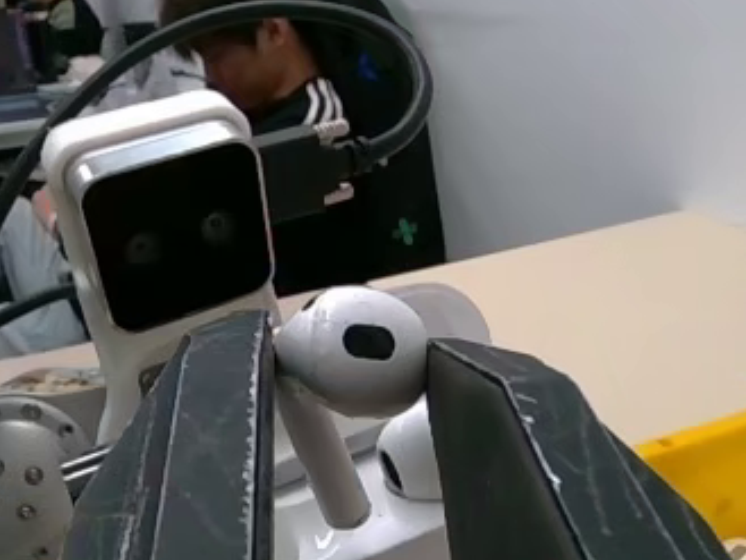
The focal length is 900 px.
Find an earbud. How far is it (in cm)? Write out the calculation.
Location: (352, 345)
Endpoints: (351, 286), (351, 416)
Size in the image = 416 - 286 = 130 px
Real size ≈ 1.6 cm
Depth = focal length * real size / size in the image = 900 * 1.6 / 130 = 11.1 cm
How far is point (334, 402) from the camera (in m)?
0.101
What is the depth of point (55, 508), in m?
0.273
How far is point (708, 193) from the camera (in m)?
0.886
